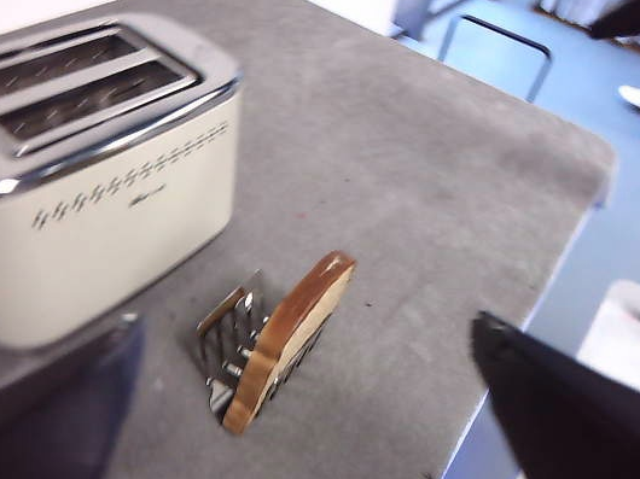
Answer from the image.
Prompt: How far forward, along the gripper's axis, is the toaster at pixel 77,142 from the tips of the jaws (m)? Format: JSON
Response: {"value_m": 0.233}

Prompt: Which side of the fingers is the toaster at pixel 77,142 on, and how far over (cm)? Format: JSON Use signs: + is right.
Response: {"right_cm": -14.9}

